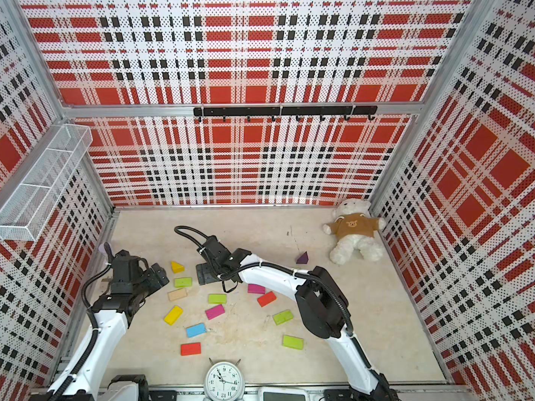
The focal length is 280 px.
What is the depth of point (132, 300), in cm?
60.5
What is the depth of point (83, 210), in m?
1.080
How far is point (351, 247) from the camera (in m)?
1.032
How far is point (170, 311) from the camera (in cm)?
91.9
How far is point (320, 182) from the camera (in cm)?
120.5
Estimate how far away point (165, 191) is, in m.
1.236
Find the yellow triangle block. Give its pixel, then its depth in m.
(176, 268), 1.024 m
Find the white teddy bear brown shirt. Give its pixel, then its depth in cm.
(355, 228), 105.8 cm
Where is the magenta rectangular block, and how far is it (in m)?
(212, 313), 0.919 m
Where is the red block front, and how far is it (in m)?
(190, 349), 0.848 m
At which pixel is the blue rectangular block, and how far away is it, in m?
(198, 329), 0.884 m
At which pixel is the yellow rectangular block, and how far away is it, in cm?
(176, 312), 91.6 cm
